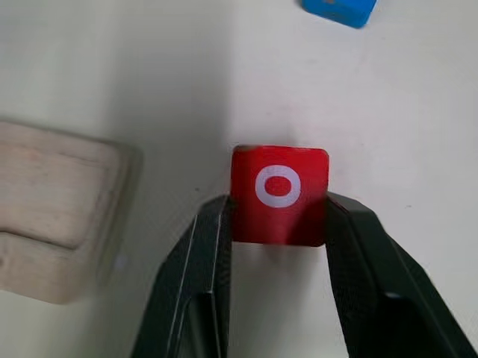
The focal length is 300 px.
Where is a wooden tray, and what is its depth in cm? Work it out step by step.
Pixel: (62, 180)
Endpoints: (32, 297), (65, 135)
Apparent size = sqrt((65 - 32)**2 + (297 - 135)**2) = 165 px
Real size ~ 7.2 cm
Distance from the camera = focal length * real size / apparent size = 300 * 7.2 / 165 = 13.1 cm
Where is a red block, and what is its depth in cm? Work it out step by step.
Pixel: (279, 183)
Endpoints: (276, 243), (281, 146)
Apparent size = sqrt((281 - 276)**2 + (243 - 146)**2) = 97 px
Real size ~ 3.1 cm
Distance from the camera = focal length * real size / apparent size = 300 * 3.1 / 97 = 9.6 cm
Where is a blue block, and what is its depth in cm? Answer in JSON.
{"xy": [351, 13], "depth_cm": 13.9}
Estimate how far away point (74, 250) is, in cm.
12.7
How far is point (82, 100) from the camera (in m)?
0.14
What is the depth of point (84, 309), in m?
0.12
